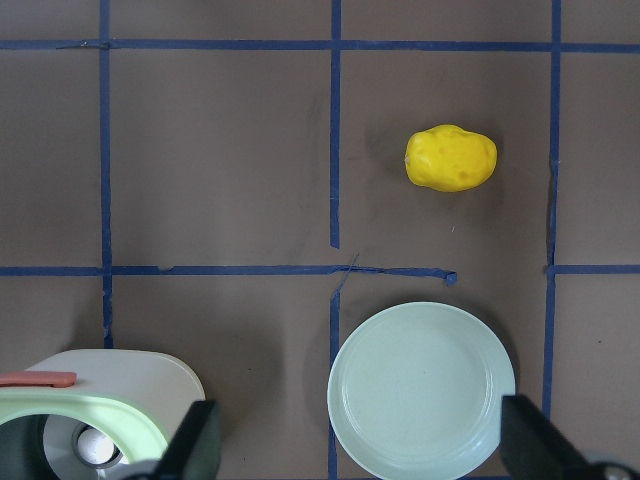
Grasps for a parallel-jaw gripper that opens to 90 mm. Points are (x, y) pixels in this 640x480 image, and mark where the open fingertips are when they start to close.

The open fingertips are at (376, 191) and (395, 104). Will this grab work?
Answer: No

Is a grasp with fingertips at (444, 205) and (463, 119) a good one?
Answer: Yes

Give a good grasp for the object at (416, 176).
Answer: [[435, 200], [458, 118]]

